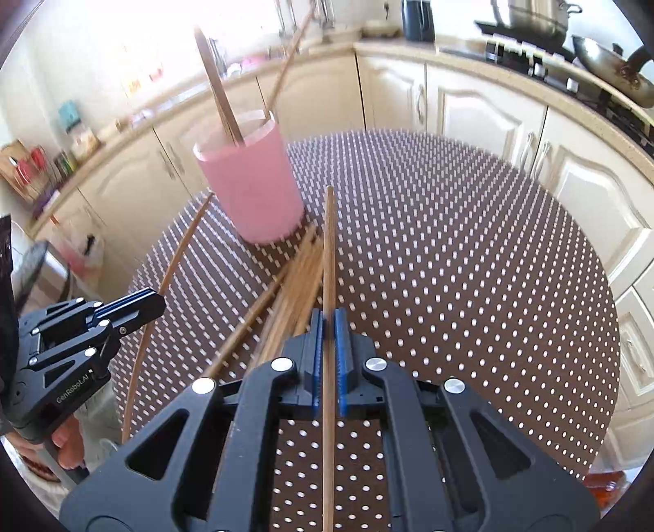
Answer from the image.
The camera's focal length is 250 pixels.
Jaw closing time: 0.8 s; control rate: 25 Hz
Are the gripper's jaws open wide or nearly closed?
Nearly closed
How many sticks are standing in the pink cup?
Two
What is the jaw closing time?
The jaw closing time is 0.8 s.
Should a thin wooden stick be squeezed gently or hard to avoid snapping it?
Gently
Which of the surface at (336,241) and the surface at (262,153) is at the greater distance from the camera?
The surface at (336,241)
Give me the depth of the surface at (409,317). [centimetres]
17.4 cm
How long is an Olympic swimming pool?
An Olympic swimming pool is 50 metres long.
